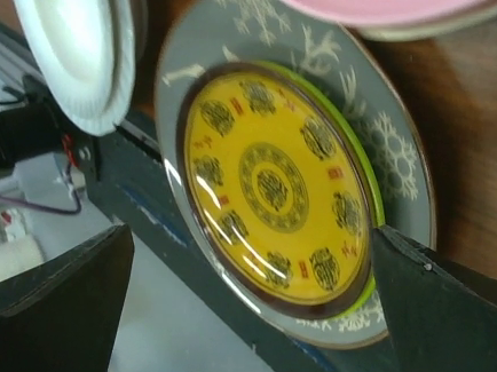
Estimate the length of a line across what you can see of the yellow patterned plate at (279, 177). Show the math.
Real size ≈ 14.7 cm
Opposite edges: (216, 68), (347, 311)
Size in pixels = √((347 − 216)² + (311 − 68)²) = 276 px
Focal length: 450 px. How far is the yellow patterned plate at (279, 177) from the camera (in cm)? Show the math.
Distance from the camera = focal length × real size / size in pixels = 450 × 14.7 / 276 = 24.0 cm
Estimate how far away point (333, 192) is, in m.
0.224
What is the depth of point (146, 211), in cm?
43.8
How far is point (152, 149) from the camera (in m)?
0.405
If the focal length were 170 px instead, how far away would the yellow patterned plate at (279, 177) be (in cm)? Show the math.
Distance from the camera = focal length × real size / size in pixels = 170 × 14.7 / 276 = 9.1 cm
